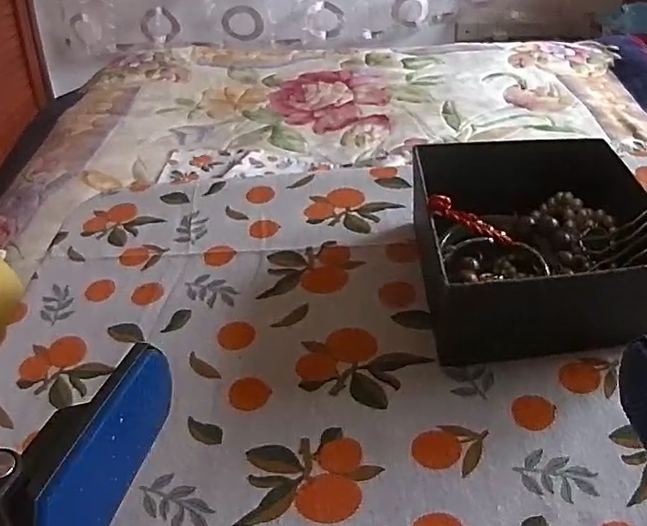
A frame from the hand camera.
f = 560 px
Point 61,33 is how far from the camera? Measure in mm. Roughly is fine. About 1970 mm.
Guess how far point 445,105 is from the lens. Measure in mm. Roughly is fine. About 1112 mm.
what is distance between point 445,105 and point 440,113
Measure in mm. Roughly is fine. About 36 mm.
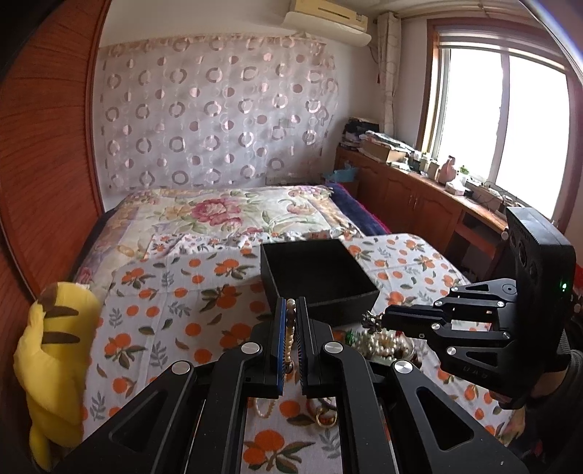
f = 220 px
Point 300,183 is how far from the camera? Measure in mm. Roughly is fine. About 2251 mm.
Guess how far point 364,231 is from the lens. Measure in mm. Roughly is fine. About 1106 mm.
what is distance between point 349,319 and point 364,231
Measure in mm. Roughly is fine. About 902 mm.
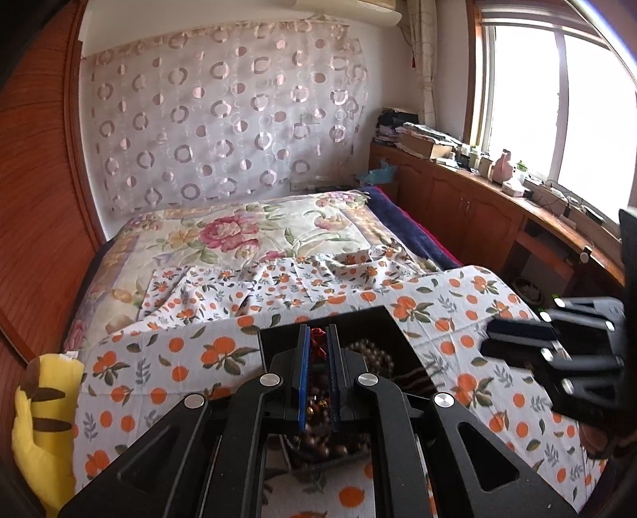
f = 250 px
Point 186,393 is how far from the camera? Measure in mm. Roughly is fine. About 204 mm.
Guess how far point 188,115 is from the lens. Measure in mm. Roughly is fine. About 1353 mm.
what is distance between point 355,366 and point 427,217
Measure in mm. Roughly is fine. About 1744 mm.
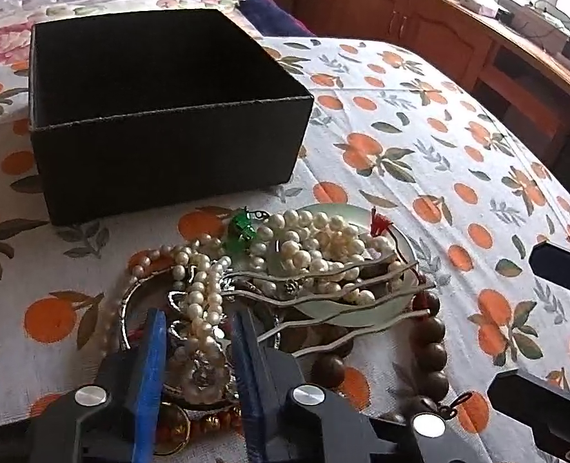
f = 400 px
Point 99,307 is how far from the camera? Measure in mm. Roughly is fine. About 145 mm.
Guess how far point 144,287 is from the lens. Measure in mm. Roughly is fine. About 155 mm.
what is distance between point 144,287 and point 407,108
Measure in mm. Roughly is fine. About 277 mm.
